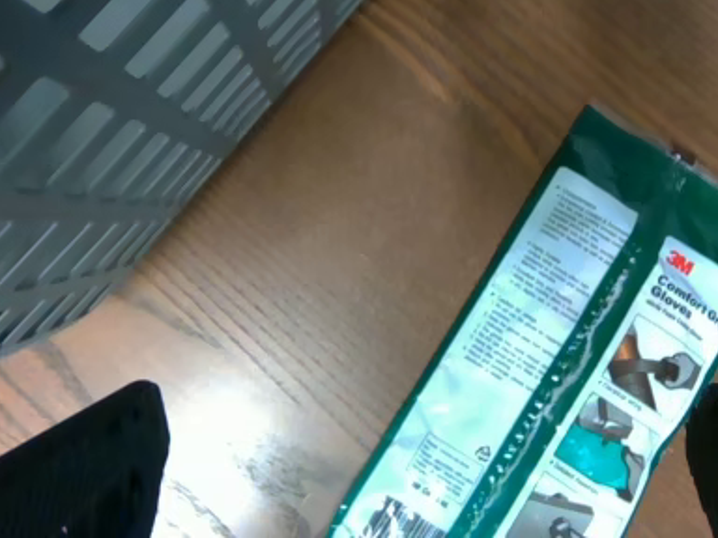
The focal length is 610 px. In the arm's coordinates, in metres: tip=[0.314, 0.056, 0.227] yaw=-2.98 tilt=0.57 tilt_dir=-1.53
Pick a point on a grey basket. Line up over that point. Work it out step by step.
Grey basket: at (38, 114)
Where the gripper would land: (386, 313)
Gap right in the image ≈ -0.077 m
Gap up in the image ≈ 0.054 m
Image right, in the arm's axes = (cos(yaw), sin(yaw)) = (cos(-2.98), sin(-2.98)) = (-0.987, -0.161)
Image up, in the arm's axes = (-sin(yaw), cos(yaw)) = (0.161, -0.987)
Move = gap right × image right + gap up × image up = -0.077 × (-0.987, -0.161) + 0.054 × (0.161, -0.987) = (0.085, -0.041) m
Goal = tip + move = (0.314, 0.056) + (0.085, -0.041) = (0.399, 0.015) m
Distance to move = √(0.085² + (-0.041)²) = 0.094 m
Lined up before moving (within 0.02 m)? 0.094 ≥ 0.02, so no
